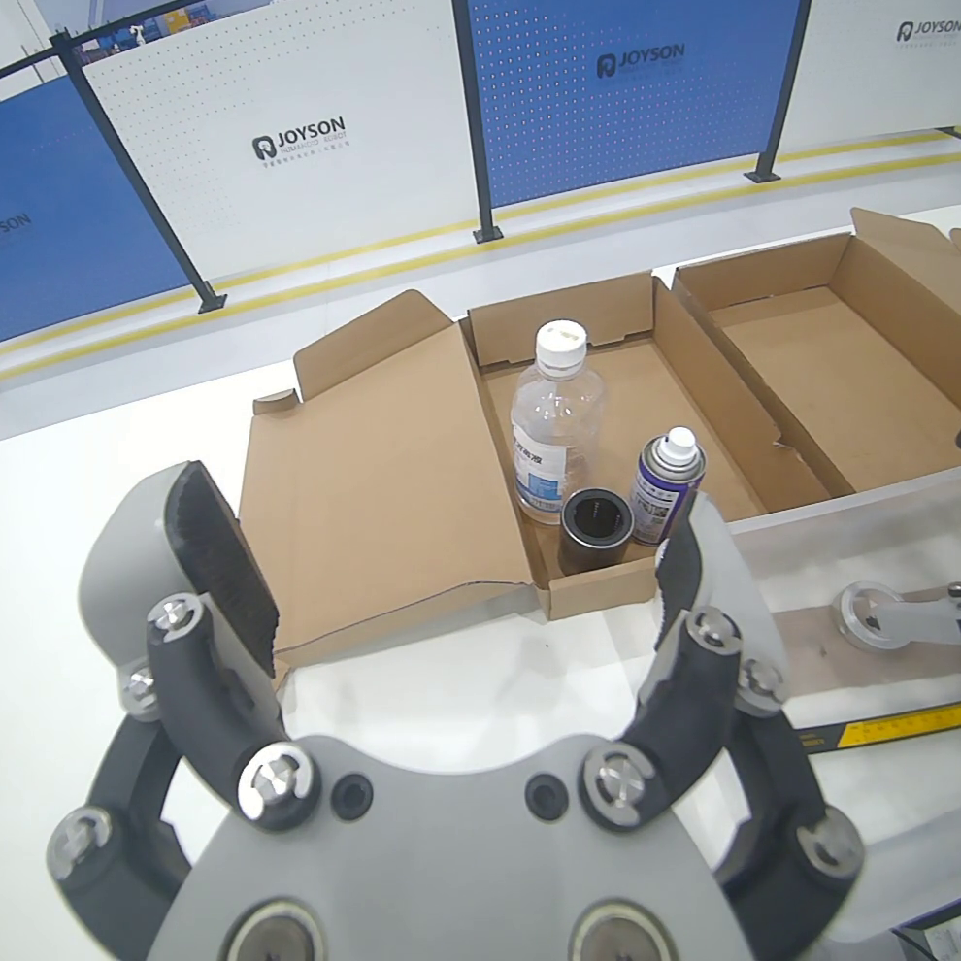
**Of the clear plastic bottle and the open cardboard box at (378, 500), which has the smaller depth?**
Closer: the clear plastic bottle

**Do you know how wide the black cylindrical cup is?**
Best guess: 4.7 centimeters.

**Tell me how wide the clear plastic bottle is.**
Roughly 5.9 centimeters.

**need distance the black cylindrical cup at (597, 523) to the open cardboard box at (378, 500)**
Around 18.7 centimeters.

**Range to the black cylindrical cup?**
34.3 centimeters from the camera.

